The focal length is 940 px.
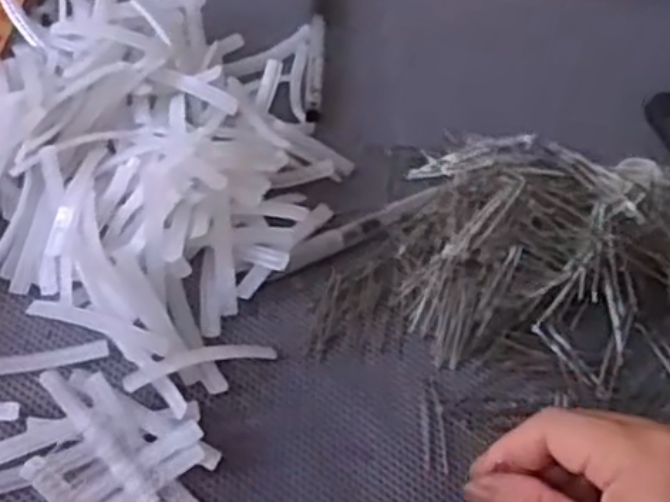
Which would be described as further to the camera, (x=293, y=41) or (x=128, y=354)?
(x=293, y=41)

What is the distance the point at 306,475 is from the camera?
368 millimetres

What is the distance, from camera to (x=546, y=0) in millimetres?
593

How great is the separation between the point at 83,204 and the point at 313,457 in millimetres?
150

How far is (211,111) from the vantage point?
1.521 ft

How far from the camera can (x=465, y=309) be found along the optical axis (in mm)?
418

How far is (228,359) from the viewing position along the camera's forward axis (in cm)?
38.8

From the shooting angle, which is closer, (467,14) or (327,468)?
(327,468)

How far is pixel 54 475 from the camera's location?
13.45 inches

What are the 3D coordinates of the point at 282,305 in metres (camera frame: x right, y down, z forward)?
(-0.024, 0.024, 0.412)

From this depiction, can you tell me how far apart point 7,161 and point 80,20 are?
10.7 centimetres

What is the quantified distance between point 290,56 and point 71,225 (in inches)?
6.77

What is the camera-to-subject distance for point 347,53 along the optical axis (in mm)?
528

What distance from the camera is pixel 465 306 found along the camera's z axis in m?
0.418

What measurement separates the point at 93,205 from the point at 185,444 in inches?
4.72

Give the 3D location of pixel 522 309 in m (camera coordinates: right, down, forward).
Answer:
(0.080, 0.025, 0.419)

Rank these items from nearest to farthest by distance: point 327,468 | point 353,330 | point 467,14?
point 327,468 → point 353,330 → point 467,14

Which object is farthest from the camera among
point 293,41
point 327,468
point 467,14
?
point 467,14

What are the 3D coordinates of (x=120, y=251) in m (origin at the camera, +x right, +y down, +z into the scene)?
(-0.093, 0.000, 0.399)

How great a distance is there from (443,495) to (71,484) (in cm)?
14.2

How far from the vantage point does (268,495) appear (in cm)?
35.8

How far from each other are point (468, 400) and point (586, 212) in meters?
0.098

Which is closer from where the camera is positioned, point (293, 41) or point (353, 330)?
point (353, 330)
